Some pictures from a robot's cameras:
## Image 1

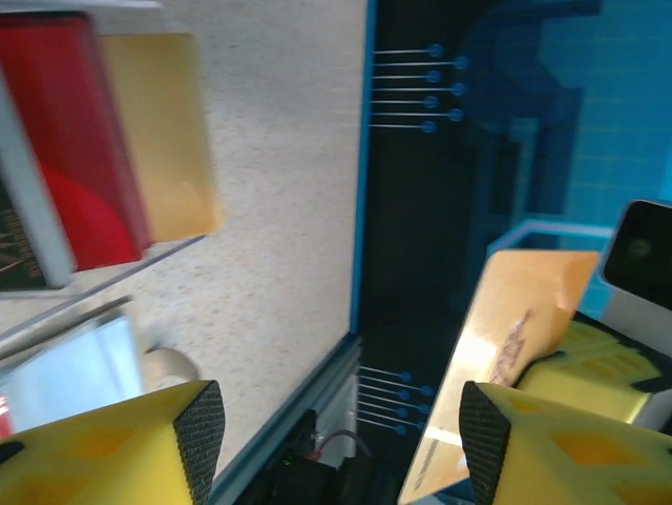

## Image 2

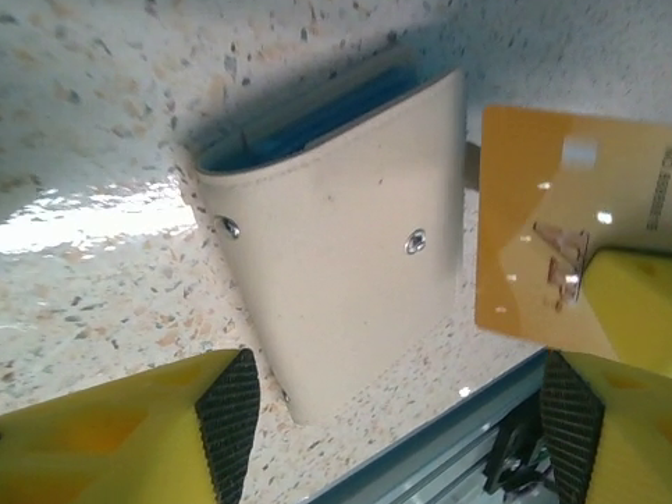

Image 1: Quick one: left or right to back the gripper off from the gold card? right
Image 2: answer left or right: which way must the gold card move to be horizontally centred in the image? left
